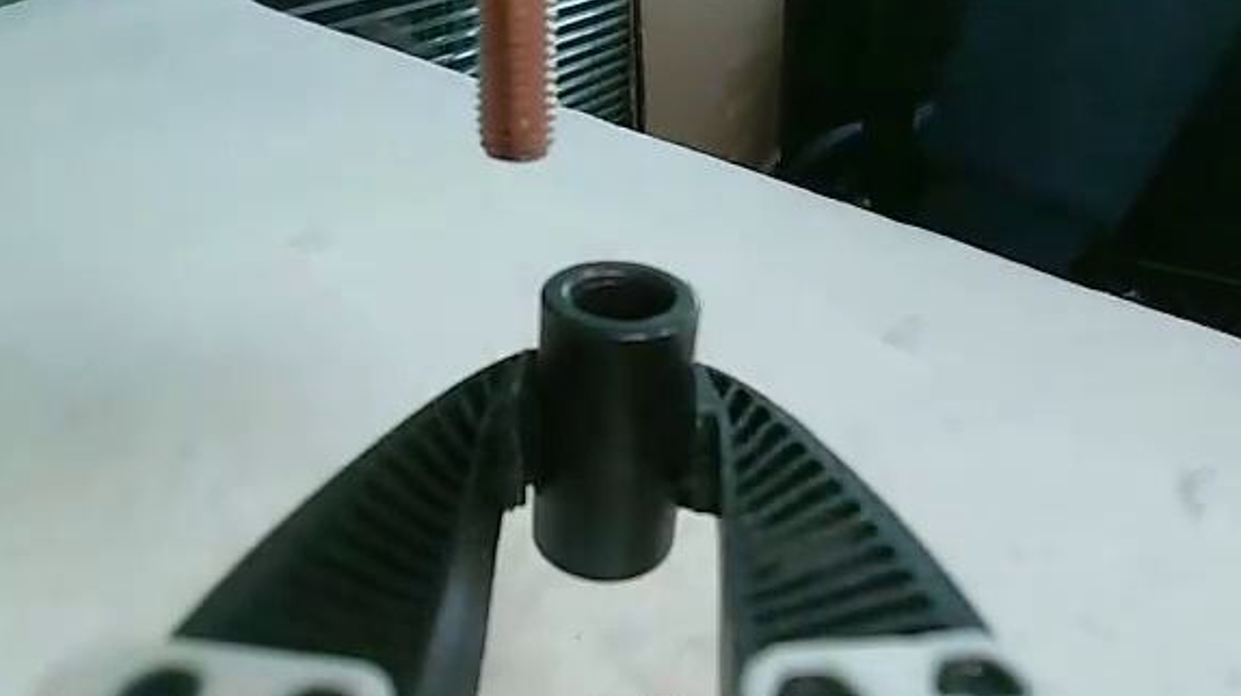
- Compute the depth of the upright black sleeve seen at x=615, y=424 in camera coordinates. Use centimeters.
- 11.7 cm
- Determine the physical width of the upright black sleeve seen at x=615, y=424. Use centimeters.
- 2.0 cm
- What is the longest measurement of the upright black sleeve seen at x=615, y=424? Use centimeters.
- 4.1 cm
